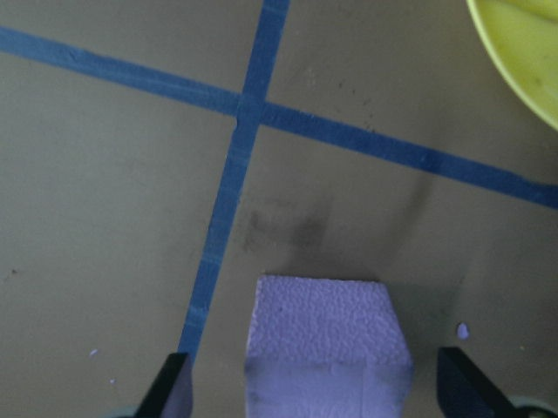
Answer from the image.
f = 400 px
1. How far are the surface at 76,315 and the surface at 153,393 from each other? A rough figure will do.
4 in
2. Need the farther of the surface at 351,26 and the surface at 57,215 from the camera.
the surface at 57,215
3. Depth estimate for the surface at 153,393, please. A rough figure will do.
5 in
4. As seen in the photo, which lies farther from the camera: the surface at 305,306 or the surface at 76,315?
the surface at 76,315
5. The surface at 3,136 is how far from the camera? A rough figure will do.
7 in
